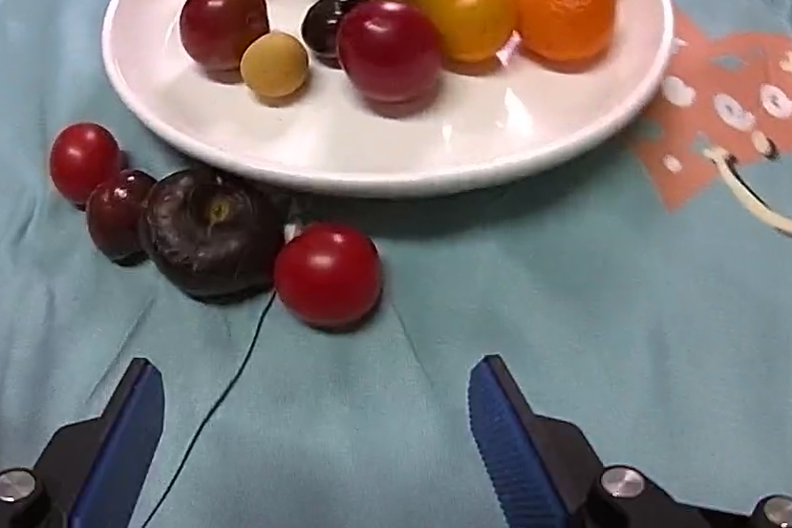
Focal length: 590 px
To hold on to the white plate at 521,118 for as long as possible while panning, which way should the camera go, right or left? right
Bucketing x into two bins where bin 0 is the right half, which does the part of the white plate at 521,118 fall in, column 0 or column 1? column 0
